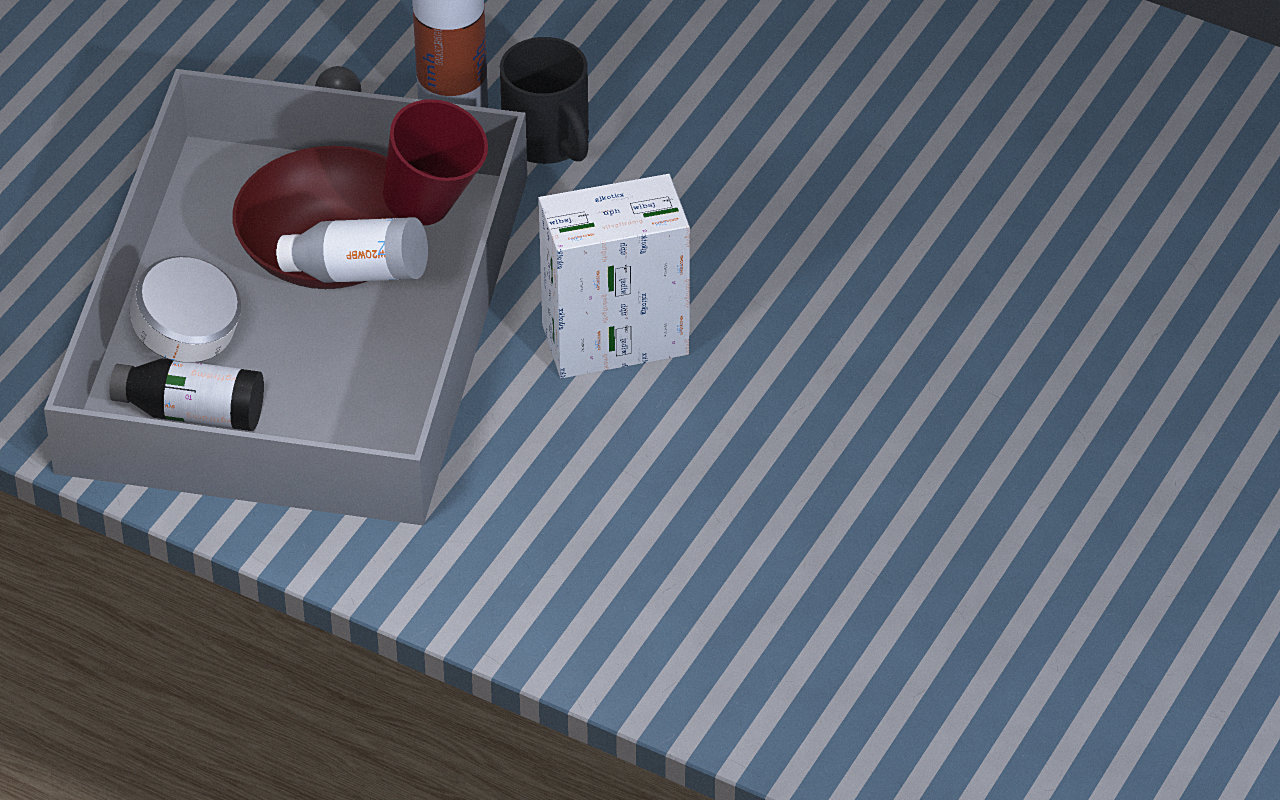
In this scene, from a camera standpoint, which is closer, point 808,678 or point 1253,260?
point 808,678

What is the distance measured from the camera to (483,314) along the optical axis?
3.578 m

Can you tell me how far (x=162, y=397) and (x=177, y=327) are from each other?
0.057 m

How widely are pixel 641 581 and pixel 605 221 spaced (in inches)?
11.41

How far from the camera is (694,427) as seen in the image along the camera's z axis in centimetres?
350.5

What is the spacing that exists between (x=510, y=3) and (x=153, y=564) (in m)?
0.865

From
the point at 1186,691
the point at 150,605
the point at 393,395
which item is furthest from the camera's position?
the point at 150,605

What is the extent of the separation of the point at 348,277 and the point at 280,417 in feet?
0.411

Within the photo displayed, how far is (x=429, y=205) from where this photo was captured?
3.566 metres

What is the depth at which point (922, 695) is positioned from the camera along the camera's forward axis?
3.314m

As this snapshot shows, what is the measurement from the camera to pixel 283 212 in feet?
11.998

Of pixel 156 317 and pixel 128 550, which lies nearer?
pixel 156 317

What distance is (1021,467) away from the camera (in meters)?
3.474

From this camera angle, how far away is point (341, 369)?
3.547 metres

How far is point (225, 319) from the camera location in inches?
137.26

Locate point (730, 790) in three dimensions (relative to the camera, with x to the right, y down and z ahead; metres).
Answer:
(0.067, 0.290, 3.263)

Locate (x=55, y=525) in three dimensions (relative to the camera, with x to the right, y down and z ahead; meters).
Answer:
(-0.596, 0.128, 4.477)
